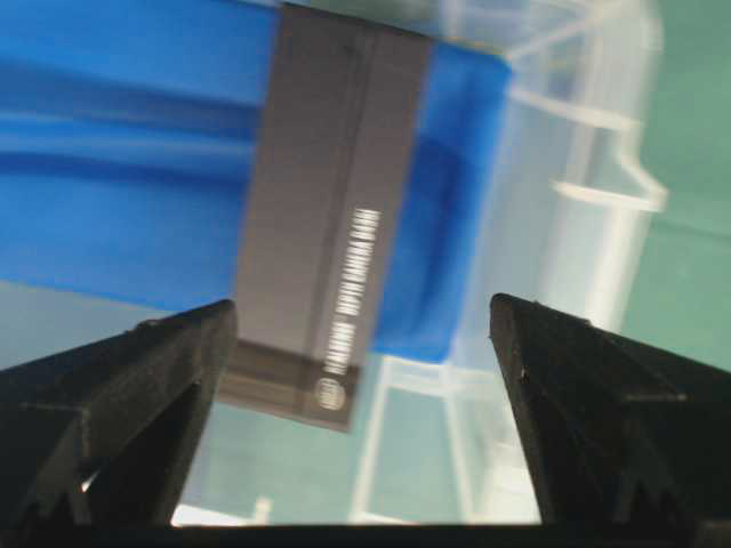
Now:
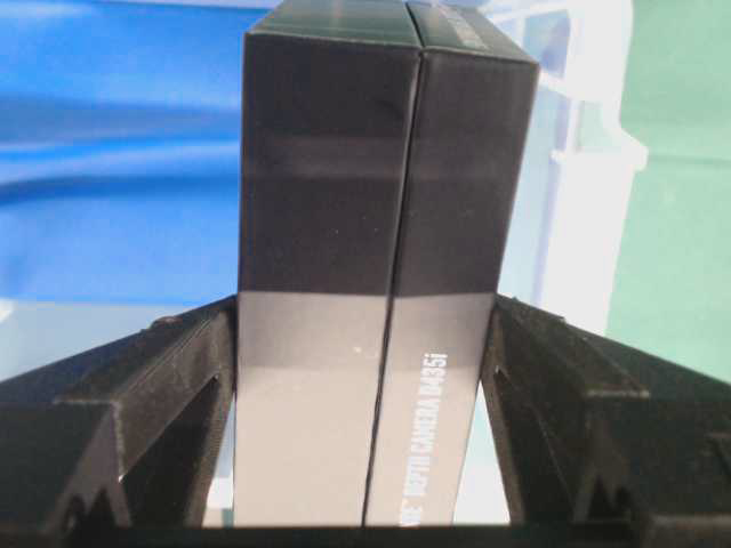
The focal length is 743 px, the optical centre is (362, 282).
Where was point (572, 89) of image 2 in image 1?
[587, 115]
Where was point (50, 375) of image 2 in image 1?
on the gripper
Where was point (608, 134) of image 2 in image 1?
[620, 170]
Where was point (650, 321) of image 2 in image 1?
hidden
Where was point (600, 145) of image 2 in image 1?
[610, 181]
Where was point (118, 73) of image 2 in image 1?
[124, 52]
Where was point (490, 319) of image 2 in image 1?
moved
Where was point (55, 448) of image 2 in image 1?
on the gripper
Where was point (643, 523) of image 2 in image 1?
on the gripper
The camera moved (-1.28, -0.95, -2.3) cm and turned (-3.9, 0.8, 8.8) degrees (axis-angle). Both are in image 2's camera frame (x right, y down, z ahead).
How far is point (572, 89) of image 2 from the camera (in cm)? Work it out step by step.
In image 1: (587, 115)
Lens distortion: small
With the camera's turn undone = (587, 115) rotated by (3.9, -0.8, -8.8) degrees = (548, 29)
Shift in y = 29 - 89 = -60 px
Pixels from centre = 29 - 282 = -253 px
Depth = (focal length * move down - pixels from centre * move ahead) / shift = (743 * (-0.95) - (-253) * (-2.3)) / (-60) = (-705.85 - 581.9) / (-60) = -1287.75 / (-60) = 21.5 cm
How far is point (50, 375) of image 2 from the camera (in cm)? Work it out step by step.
In image 1: it moves with the camera, so can't triangulate
Estimated depth ≈ 10.6 cm
